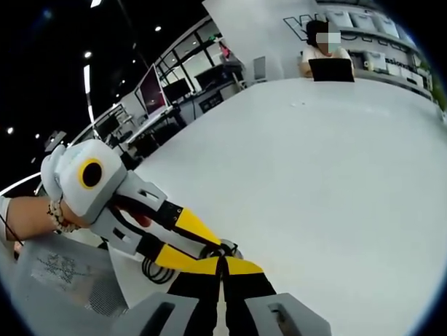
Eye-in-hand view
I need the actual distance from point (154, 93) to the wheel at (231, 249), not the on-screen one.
30.9 in.
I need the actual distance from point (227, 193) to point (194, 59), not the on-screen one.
164.0 in.
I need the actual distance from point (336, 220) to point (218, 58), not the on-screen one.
151.2 in.
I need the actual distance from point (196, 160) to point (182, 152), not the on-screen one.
4.0 in.
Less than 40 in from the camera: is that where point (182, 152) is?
Yes.
